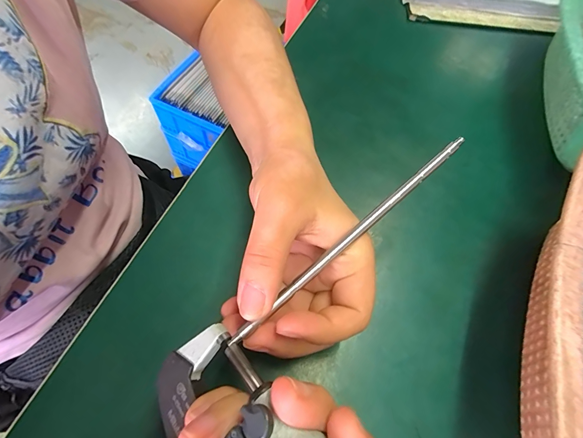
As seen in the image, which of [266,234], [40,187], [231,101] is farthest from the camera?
[231,101]

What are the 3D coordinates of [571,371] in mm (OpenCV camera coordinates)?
(111, 61, 135)

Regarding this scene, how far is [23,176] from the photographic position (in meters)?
0.20

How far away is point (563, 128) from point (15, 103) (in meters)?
0.37

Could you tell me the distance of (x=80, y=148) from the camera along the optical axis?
234 millimetres

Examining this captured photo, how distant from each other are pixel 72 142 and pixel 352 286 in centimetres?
20.5

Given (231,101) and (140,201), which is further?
(140,201)

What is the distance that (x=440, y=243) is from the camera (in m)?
0.24

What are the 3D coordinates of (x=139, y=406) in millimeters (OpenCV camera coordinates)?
(-84, 104, 188)

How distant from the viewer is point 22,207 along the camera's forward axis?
202 mm

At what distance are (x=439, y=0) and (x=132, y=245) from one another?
0.42 m

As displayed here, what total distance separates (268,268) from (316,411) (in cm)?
5.8

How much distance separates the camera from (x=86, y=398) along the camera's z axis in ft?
0.62

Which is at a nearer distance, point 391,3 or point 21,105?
point 21,105

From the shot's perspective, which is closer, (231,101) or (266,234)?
(266,234)

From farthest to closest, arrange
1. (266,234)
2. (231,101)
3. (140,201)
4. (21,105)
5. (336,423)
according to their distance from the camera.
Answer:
(140,201)
(231,101)
(21,105)
(266,234)
(336,423)

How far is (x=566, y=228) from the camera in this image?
0.547ft

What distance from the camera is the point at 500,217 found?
25.7 centimetres

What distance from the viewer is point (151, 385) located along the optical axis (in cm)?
19.3

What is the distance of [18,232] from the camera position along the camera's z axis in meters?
0.21

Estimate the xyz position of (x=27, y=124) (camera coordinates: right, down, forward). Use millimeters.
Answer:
(-151, -54, 193)

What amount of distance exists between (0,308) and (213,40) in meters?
0.25

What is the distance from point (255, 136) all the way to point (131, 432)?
0.602 feet
